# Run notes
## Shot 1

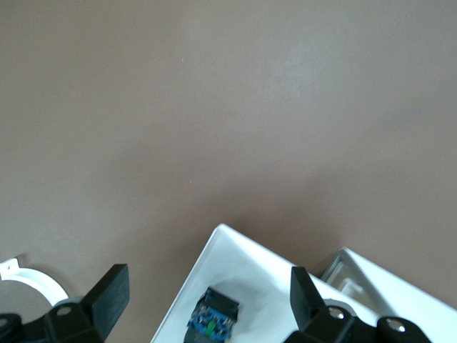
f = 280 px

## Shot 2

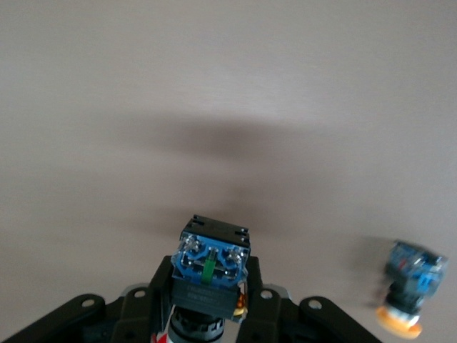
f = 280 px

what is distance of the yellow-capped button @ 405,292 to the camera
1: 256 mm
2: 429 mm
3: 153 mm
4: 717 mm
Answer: 1
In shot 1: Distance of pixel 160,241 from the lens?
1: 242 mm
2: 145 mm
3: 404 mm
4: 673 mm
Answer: 3
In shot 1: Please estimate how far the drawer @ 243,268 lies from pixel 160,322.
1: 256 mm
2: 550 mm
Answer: 1
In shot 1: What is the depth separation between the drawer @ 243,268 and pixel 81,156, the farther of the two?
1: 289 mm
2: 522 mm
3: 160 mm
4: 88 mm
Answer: 3
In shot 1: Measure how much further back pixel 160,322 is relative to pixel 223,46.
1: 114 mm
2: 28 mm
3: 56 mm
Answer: 3
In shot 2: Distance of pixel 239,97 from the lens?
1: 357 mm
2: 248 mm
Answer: 2
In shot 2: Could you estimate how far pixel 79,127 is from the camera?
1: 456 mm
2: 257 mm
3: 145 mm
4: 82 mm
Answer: 2
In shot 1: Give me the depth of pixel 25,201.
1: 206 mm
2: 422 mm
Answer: 2
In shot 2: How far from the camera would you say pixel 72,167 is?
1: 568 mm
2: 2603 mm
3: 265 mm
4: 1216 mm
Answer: 3
